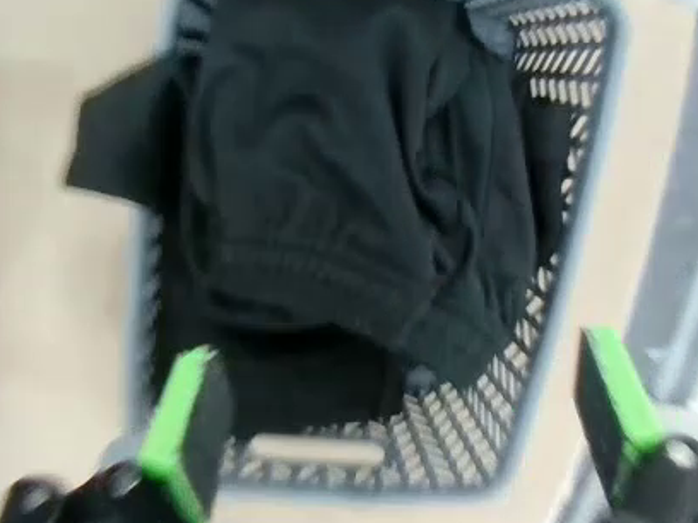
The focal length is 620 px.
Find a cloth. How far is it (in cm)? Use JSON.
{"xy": [329, 161], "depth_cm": 24.0}
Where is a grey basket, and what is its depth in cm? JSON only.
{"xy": [454, 445], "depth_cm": 39.4}
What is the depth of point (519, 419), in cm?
34.6
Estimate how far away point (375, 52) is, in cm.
24.0
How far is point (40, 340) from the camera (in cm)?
37.9
